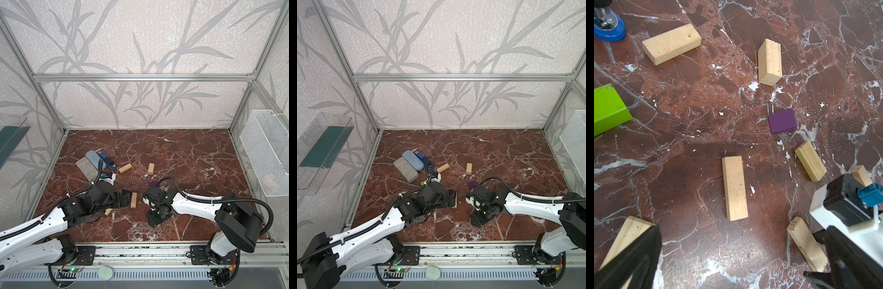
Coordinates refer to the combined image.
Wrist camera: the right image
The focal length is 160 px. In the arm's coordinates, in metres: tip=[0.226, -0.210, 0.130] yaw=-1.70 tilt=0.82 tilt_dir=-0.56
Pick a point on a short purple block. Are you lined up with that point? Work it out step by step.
Short purple block: at (782, 120)
Where the gripper would land if lowered straight down: (702, 213)
Gap right in the image ≈ 0.116 m
Gap up in the image ≈ 0.127 m
Image right, in the arm's axes = (cos(yaw), sin(yaw)) = (cos(-1.70), sin(-1.70)) = (-0.129, -0.992)
Image up, in the arm's axes = (-sin(yaw), cos(yaw)) = (0.992, -0.129)
Move = gap right * image right + gap up * image up = 0.116 * (-0.129, -0.992) + 0.127 * (0.992, -0.129) = (0.111, -0.131) m
Target = tip + move = (0.226, -0.210) + (0.111, -0.131) = (0.337, -0.341) m
Length of the move = sqrt(0.111^2 + (-0.131)^2) = 0.172 m
Lined up (within 0.02 m)? 0.172 >= 0.02, so no
